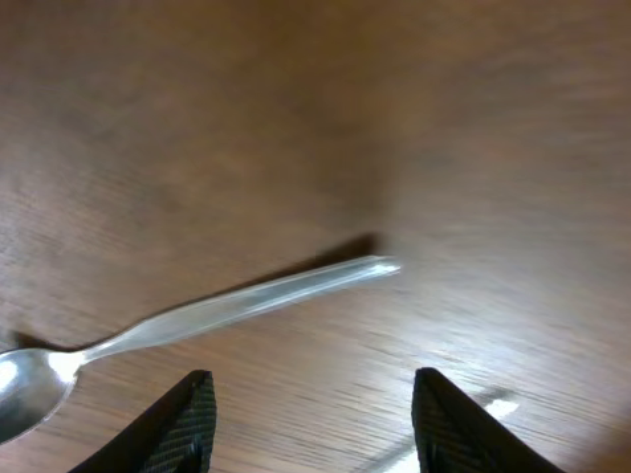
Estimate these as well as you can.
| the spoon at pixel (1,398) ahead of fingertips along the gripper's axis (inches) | 1.3 |
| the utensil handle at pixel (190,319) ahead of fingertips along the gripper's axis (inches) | 1.3 |
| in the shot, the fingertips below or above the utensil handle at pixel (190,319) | below |
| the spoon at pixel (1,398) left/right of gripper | left |
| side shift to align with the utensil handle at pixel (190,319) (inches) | left by 1.5 |
